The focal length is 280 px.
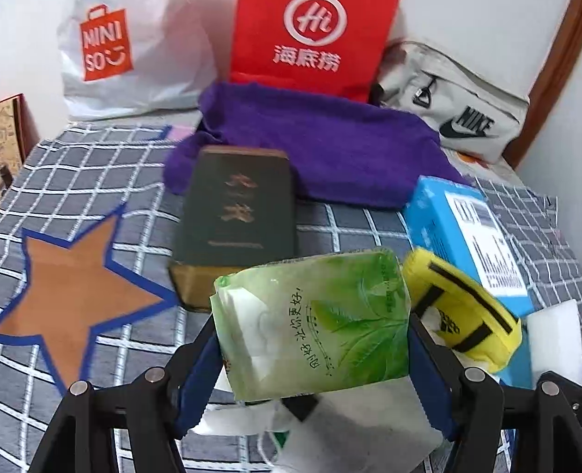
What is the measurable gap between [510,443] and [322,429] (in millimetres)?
186

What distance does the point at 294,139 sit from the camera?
0.354m

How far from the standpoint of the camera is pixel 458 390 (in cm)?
6.1

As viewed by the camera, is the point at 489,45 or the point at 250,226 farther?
the point at 489,45

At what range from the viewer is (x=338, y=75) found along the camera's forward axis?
382 mm

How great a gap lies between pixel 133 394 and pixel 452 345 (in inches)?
7.71

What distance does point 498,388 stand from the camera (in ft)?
0.183

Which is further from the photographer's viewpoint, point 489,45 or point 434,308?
point 489,45

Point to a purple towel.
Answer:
[319,141]

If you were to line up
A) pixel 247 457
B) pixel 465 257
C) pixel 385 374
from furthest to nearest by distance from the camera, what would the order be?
pixel 465 257 → pixel 247 457 → pixel 385 374

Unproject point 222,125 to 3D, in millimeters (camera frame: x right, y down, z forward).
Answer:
(-90, -142, 340)

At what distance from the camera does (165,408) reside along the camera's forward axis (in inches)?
2.48

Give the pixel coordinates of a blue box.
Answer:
(467, 233)

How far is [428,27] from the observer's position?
0.399m

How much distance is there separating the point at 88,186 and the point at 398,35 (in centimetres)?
56.6

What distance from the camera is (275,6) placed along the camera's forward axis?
0.297 metres

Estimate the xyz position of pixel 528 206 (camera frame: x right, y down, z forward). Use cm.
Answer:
(45.0, -6.2, 40.1)

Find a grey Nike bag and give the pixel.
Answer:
(453, 108)

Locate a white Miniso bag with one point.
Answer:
(130,30)

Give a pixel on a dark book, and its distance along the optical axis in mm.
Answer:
[236, 219], 175 mm

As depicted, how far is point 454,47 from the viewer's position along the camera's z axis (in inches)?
16.75

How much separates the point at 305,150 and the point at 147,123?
0.227 meters

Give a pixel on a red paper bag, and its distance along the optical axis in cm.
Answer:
(314, 16), 30.9 cm
